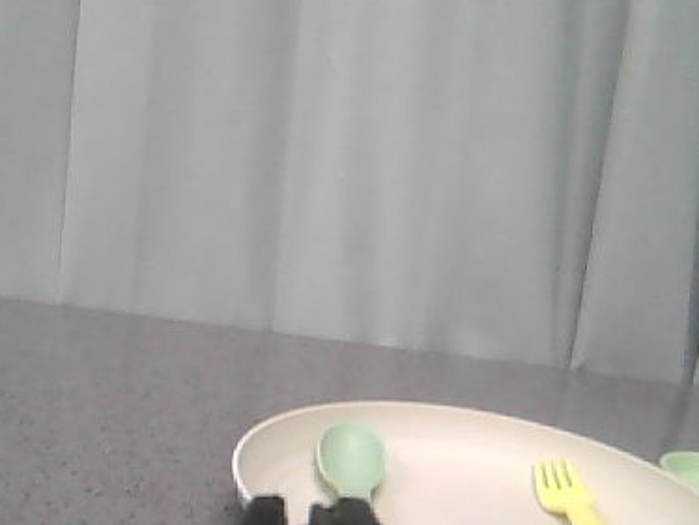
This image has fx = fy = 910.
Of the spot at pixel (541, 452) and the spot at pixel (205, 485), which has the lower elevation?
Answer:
the spot at pixel (205, 485)
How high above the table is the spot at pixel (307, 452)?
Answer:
approximately 1.7 centimeters
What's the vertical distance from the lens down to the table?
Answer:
approximately 17.8 centimeters
